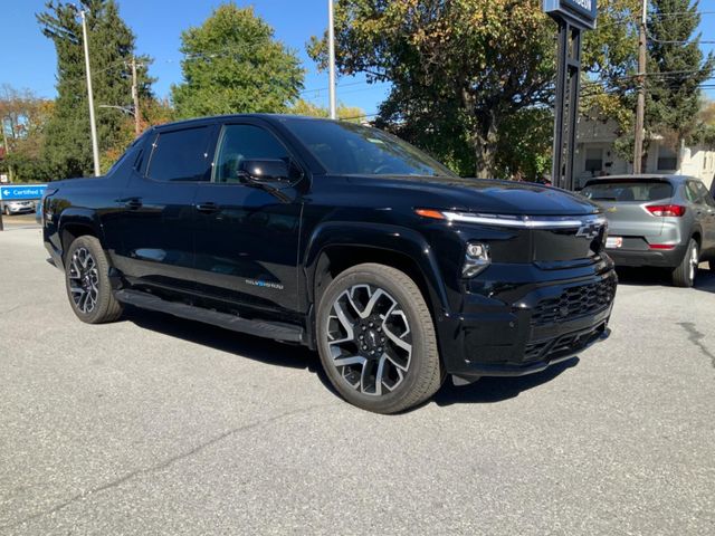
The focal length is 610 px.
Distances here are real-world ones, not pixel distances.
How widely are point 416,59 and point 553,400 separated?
1712cm

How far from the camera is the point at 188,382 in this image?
4.34m

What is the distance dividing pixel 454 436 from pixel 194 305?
2456 mm

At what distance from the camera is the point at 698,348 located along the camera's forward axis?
5148 millimetres

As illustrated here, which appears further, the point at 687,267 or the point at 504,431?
the point at 687,267

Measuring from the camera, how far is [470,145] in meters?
22.7

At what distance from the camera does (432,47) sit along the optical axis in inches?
691

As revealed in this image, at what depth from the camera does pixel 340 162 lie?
4180mm

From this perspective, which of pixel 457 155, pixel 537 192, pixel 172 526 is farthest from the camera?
pixel 457 155

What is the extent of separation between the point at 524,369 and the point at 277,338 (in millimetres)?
1622

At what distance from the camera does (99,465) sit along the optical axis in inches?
121

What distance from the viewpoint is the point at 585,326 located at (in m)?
3.62

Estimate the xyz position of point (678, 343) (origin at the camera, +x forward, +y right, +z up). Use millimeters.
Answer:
(5340, 2808, -659)

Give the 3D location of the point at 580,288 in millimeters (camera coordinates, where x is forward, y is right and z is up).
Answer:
(3561, 1299, -120)

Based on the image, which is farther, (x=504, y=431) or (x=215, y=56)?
(x=215, y=56)

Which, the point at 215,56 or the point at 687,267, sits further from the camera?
the point at 215,56

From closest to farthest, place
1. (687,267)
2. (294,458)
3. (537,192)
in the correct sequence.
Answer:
1. (294,458)
2. (537,192)
3. (687,267)

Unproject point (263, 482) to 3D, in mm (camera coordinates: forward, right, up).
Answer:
(2881, -445, -1014)

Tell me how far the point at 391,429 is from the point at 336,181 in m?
1.55

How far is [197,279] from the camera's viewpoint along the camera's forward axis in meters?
4.72

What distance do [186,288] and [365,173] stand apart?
5.87ft

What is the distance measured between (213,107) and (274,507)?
46.0 meters

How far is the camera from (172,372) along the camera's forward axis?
4562mm
